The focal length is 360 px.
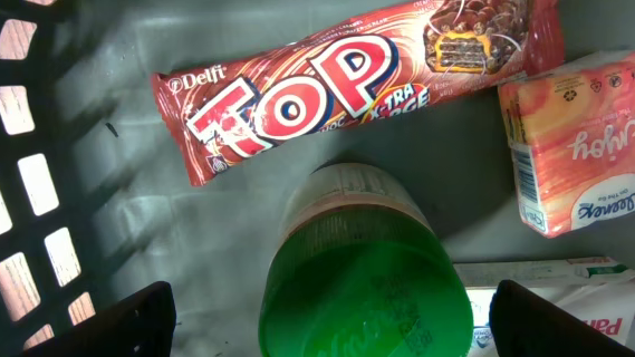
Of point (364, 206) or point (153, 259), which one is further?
point (153, 259)

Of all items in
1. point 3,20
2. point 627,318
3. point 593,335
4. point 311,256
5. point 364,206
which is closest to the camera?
point 593,335

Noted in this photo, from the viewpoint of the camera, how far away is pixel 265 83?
0.489 feet

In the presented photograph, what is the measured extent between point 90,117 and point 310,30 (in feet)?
0.365

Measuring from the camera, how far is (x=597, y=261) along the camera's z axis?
187 millimetres

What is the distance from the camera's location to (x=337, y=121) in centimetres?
15.5

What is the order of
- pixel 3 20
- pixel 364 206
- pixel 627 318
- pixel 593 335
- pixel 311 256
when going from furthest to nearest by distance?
1. pixel 627 318
2. pixel 3 20
3. pixel 364 206
4. pixel 311 256
5. pixel 593 335

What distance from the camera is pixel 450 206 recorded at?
0.607 feet

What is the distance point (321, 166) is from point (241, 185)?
42 mm

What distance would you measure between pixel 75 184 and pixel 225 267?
8.4 centimetres

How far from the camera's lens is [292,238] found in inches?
4.66

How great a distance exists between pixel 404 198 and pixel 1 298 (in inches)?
6.32

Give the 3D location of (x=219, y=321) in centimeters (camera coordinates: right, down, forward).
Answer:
(-5.6, 8.2, 21.1)

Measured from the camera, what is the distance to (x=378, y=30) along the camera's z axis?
14.8cm

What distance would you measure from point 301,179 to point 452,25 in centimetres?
9.8

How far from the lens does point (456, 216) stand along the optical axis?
0.187m

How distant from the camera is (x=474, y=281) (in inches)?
7.18

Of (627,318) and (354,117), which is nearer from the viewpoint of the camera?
(354,117)

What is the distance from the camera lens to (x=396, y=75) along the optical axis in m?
0.149

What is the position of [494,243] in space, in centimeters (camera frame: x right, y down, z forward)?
(9.5, 3.5, 19.0)

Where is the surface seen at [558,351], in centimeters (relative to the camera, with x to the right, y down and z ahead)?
(5.0, 3.6, 7.3)

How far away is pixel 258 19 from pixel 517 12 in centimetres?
11.1
